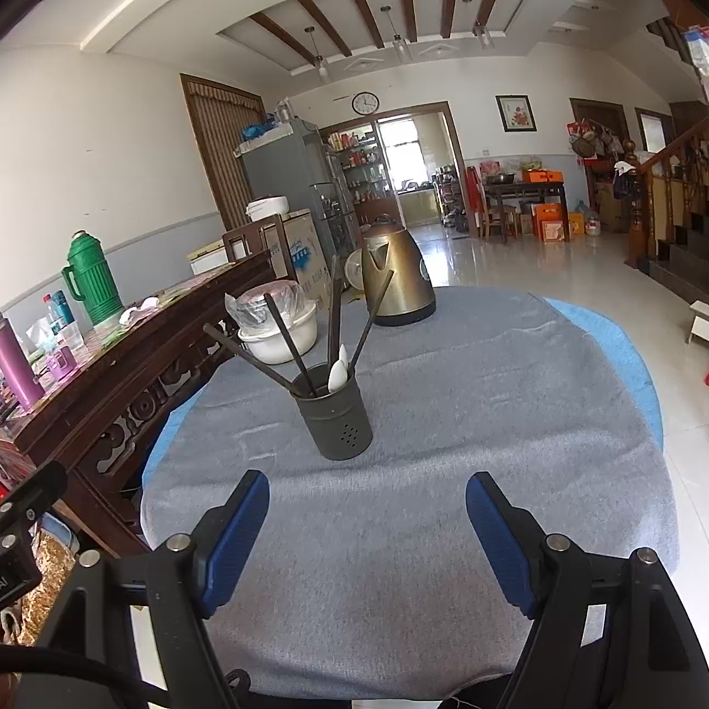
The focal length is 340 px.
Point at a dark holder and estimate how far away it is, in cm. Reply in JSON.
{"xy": [336, 419], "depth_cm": 35.7}
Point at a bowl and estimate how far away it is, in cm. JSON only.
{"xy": [269, 348], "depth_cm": 64.3}
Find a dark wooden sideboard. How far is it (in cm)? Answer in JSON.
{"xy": [100, 424], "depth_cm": 42.8}
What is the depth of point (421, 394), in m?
0.463
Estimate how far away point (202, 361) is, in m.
0.728
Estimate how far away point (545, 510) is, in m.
0.253
